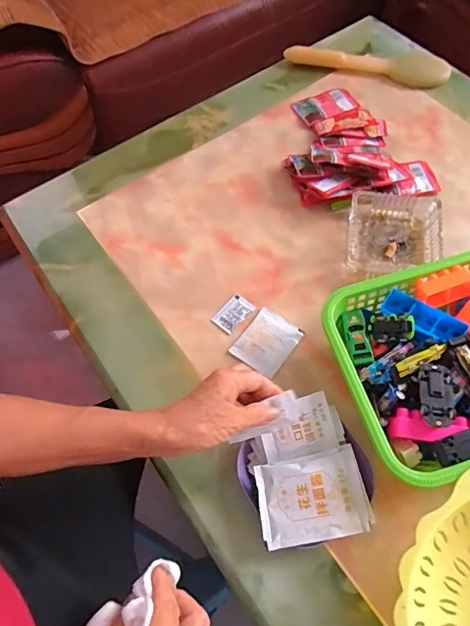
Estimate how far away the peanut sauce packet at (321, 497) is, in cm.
44.8
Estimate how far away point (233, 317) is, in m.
0.586
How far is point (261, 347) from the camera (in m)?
0.560
